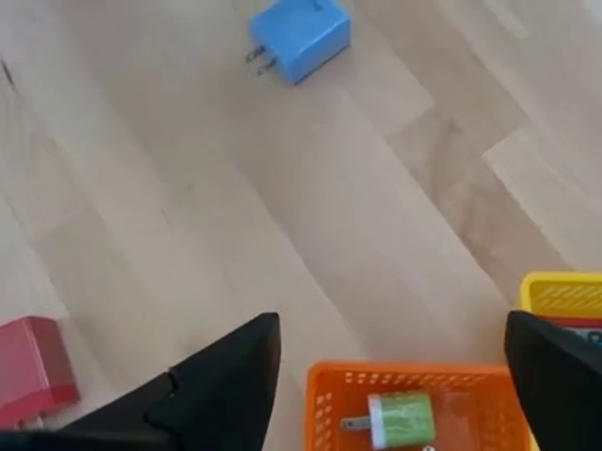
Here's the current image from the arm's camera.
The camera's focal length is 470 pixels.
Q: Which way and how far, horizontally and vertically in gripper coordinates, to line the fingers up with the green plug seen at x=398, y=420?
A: right 1.3cm, down 11.5cm
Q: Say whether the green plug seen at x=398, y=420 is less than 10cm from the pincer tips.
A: no
